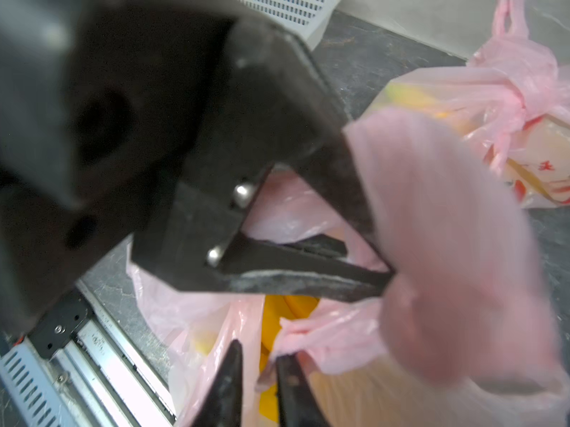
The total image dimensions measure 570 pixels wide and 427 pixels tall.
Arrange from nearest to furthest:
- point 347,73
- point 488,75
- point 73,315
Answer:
point 488,75 < point 73,315 < point 347,73

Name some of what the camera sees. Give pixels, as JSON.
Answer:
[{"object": "yellow banana", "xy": [293, 304]}]

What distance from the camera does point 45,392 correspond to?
26.3 centimetres

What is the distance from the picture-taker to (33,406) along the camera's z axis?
0.26 metres

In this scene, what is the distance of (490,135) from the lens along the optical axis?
0.847ft

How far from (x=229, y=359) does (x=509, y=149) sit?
32.7 centimetres

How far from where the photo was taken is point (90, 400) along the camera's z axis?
10.37 inches

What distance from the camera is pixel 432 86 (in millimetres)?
285

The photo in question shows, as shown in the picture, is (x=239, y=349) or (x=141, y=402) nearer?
(x=239, y=349)

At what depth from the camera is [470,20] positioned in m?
0.47

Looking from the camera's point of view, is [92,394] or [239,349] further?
[92,394]

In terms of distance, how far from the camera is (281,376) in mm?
65

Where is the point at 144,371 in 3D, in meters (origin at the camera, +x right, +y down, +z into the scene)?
(-0.173, 0.181, 0.279)

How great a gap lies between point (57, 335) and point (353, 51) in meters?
0.66

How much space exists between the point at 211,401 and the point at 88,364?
0.34m

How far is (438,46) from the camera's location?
0.51 meters

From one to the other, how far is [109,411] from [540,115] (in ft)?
1.79

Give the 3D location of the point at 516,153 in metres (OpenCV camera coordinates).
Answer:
(0.233, -0.057, 0.268)
